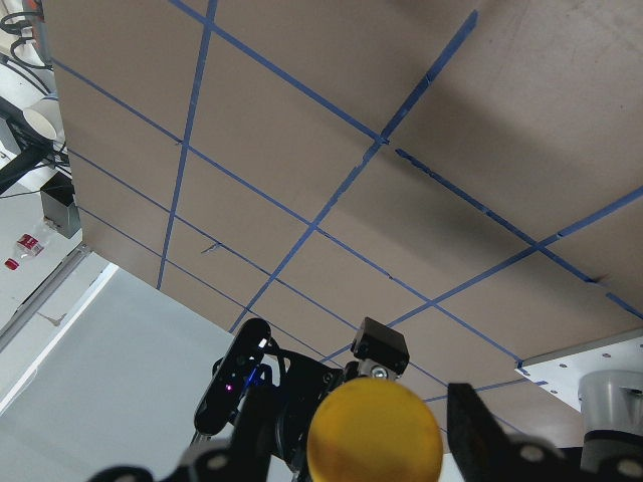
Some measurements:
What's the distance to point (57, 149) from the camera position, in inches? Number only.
42.0
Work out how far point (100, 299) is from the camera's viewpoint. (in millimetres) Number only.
2328
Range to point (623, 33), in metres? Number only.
0.374
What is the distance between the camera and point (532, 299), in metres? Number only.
0.677
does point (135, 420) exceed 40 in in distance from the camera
yes
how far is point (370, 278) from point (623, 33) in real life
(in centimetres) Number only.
52.5
